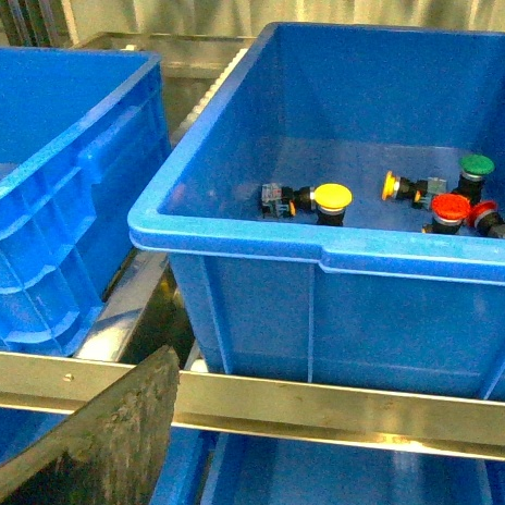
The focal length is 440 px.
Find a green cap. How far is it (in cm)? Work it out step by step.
Position in the image: (473, 163)
Opposite edges: (460, 165), (493, 165)
Size in the image = 493 - 460 = 33 px
Real size ~ 4.1 cm
Depth = focal length * real size / size in the image = 440 * 4.1 / 33 = 54.7 cm
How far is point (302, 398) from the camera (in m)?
0.339
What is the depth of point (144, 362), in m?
0.089
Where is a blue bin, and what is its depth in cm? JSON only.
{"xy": [377, 304], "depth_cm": 27.3}
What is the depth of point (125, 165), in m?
0.437
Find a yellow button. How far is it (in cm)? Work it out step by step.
Position in the image: (333, 196)
Opposite edges: (315, 196), (352, 196)
Size in the image = 352 - 315 = 37 px
Real size ~ 3.9 cm
Depth = focal length * real size / size in the image = 440 * 3.9 / 37 = 46.4 cm
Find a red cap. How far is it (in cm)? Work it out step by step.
Position in the image: (452, 207)
Opposite edges: (431, 206), (469, 206)
Size in the image = 469 - 431 = 38 px
Real size ~ 4.3 cm
Depth = focal length * real size / size in the image = 440 * 4.3 / 38 = 49.8 cm
